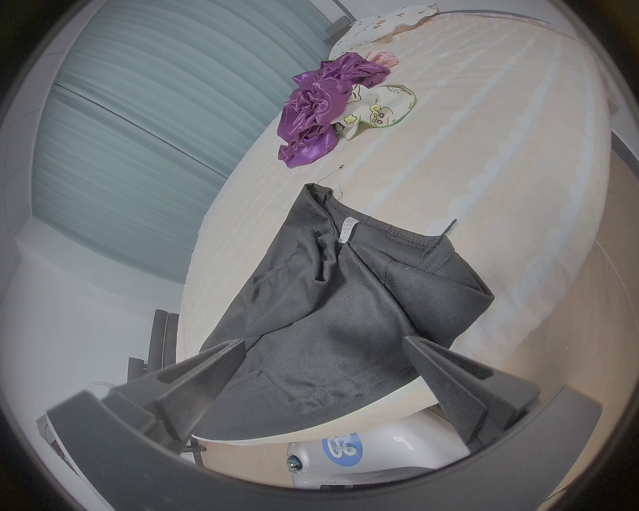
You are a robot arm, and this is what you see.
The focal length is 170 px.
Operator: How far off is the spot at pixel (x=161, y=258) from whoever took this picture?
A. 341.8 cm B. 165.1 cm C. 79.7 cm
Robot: B
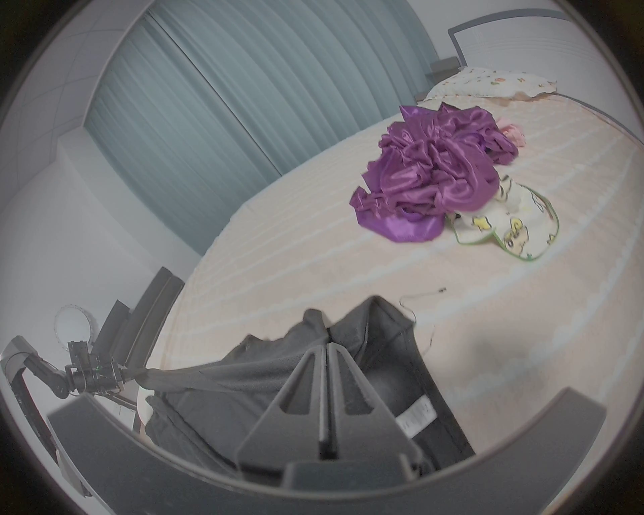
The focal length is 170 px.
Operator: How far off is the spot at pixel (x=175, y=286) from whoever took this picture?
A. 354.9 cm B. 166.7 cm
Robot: B
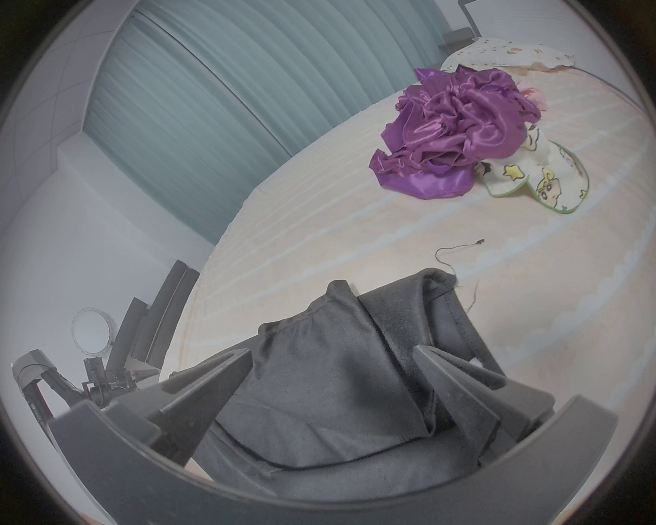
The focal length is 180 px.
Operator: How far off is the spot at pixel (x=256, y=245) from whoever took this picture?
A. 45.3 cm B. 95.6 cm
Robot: A
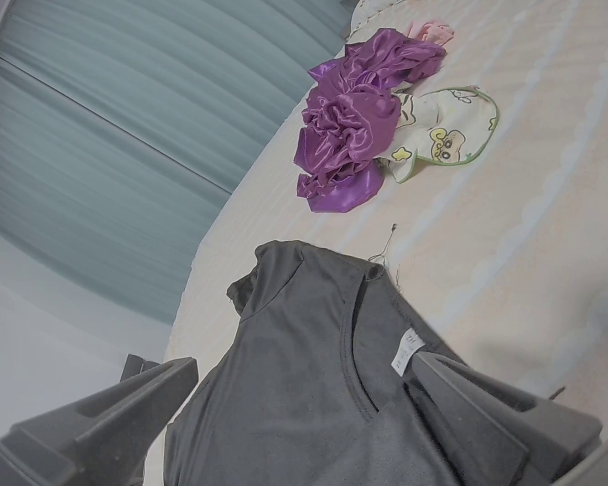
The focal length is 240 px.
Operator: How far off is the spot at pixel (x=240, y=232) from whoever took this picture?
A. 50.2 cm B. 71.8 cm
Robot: B
